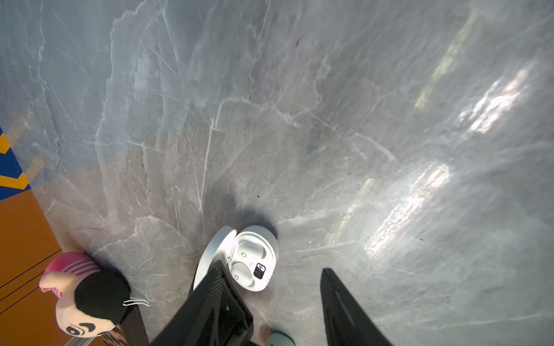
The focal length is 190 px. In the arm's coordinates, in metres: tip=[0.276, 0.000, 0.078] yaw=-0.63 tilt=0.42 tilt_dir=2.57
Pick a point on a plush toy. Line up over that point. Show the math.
Plush toy: at (93, 292)
Spot straight below the gripper: (304, 197)
Error right in the image: about -0.340 m
Error up in the image: about -0.254 m
Image right, in the arm's axes = (cos(yaw), sin(yaw)) = (cos(-0.63), sin(-0.63)) = (0.808, -0.589)
Image up, in the arm's axes = (-sin(yaw), cos(yaw)) = (0.589, 0.808)
Move = error right * image right + error up * image up = -0.340 * (0.808, -0.589) + (-0.254) * (0.589, 0.808) = (-0.424, -0.005) m
New position = tip + move = (0.276, 0.000) + (-0.424, -0.005) = (-0.148, -0.005) m
Distance to move = sqrt((-0.424)^2 + (-0.005)^2) = 0.424 m
Lined up before the move (within 0.02 m)? 0.424 >= 0.02, so no
